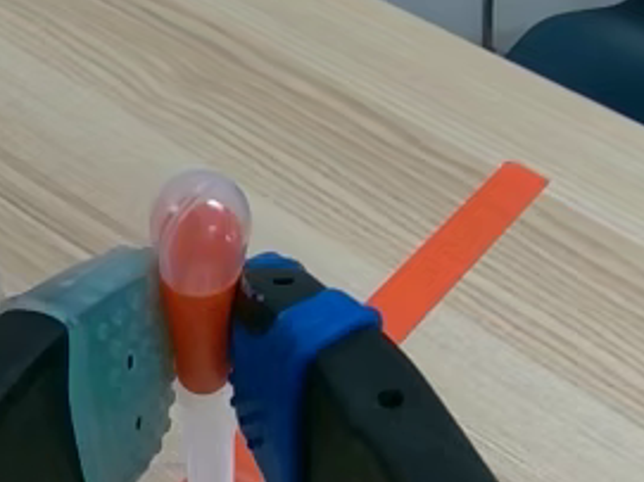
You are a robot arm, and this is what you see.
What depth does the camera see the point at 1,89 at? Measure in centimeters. Approximately 39.4 centimeters.
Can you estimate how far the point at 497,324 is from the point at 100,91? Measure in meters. Approximately 0.195 meters.
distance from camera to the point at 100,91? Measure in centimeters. Approximately 39.9 centimeters.
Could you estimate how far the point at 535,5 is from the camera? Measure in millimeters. Approximately 1083 millimeters.
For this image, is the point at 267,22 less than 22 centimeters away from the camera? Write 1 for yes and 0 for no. 0
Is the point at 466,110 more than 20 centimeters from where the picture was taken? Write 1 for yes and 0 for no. 1
